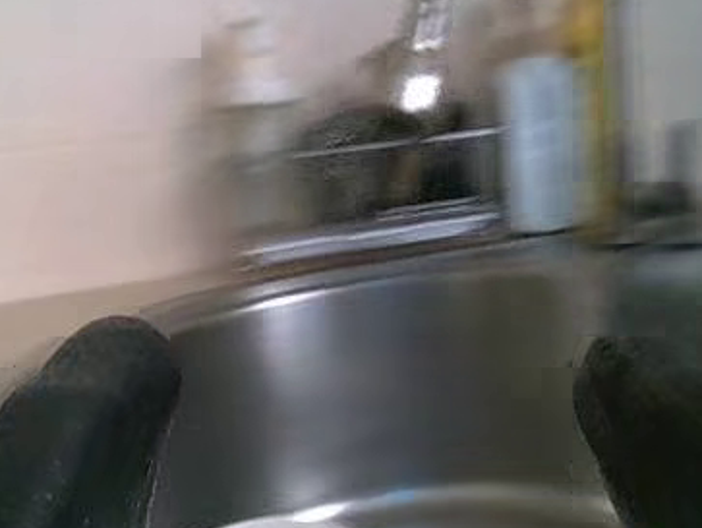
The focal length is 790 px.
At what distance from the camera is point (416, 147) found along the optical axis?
1.854 feet

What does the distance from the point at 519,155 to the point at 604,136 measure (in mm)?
62

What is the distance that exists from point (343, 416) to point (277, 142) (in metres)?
0.199

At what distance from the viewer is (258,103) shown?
0.556 m

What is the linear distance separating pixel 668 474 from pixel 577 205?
540mm

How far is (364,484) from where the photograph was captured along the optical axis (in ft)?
1.733

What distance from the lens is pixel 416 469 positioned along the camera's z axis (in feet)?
1.777

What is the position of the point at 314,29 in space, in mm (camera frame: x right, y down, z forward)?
(-28, -178, 601)

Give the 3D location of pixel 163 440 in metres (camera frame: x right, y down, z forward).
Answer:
(-0.023, 0.022, 0.098)

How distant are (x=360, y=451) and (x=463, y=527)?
0.274 feet

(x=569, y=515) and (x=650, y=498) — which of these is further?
(x=569, y=515)

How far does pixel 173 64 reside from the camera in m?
0.584

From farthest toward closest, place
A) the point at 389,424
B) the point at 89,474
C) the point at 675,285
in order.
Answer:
the point at 389,424 → the point at 675,285 → the point at 89,474

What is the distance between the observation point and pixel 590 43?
0.588 meters

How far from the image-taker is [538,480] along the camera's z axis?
540 mm

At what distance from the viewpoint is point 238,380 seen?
1.634 feet

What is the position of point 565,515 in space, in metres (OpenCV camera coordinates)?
(0.143, 0.168, 0.527)

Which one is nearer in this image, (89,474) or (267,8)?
(89,474)

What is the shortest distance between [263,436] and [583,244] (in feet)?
0.852

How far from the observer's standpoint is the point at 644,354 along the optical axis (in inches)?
3.56

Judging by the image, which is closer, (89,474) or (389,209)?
(89,474)

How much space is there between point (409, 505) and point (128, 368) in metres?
0.476

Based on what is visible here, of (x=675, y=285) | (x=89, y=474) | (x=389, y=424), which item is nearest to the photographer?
(x=89, y=474)
